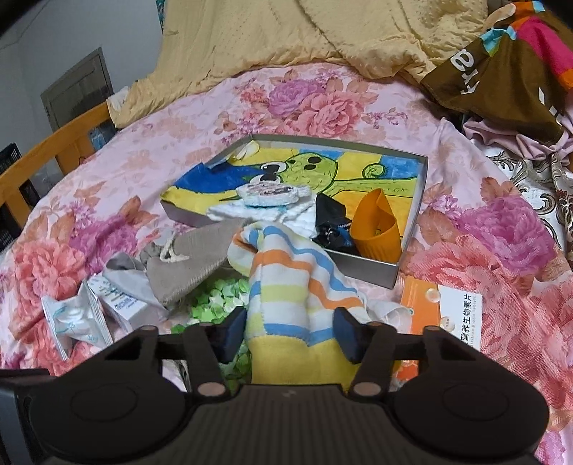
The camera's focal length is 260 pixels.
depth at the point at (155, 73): 0.71 meters.
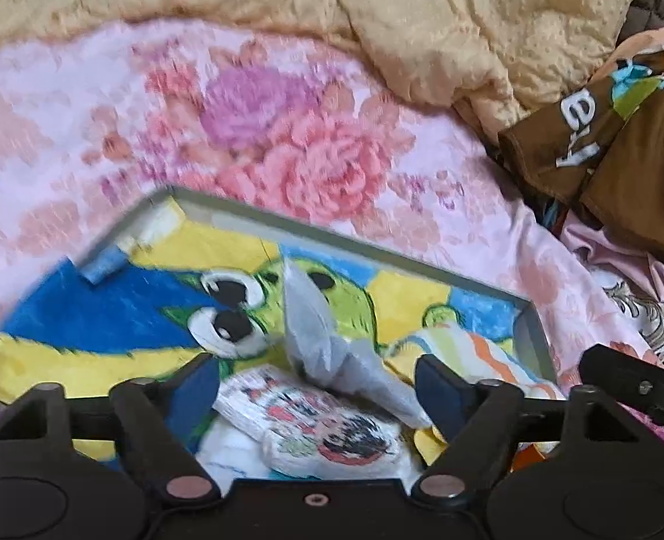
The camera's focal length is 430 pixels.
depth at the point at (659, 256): 0.38 meters.
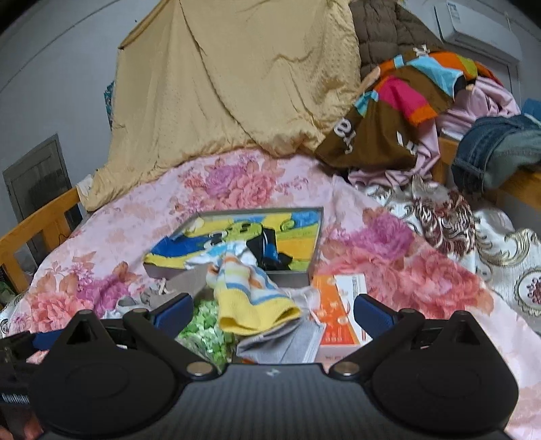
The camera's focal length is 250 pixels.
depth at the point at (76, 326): 0.06 meters.
